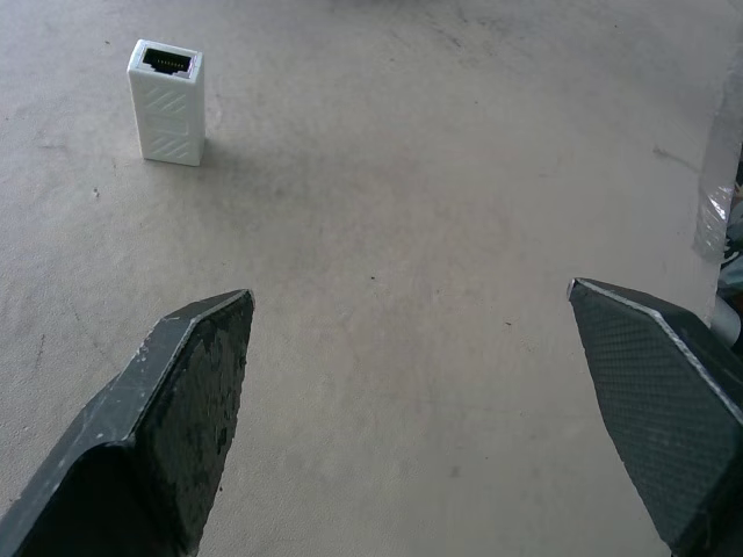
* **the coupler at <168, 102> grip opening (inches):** 0.9
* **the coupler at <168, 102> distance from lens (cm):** 14.9
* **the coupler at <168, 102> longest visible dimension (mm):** 40
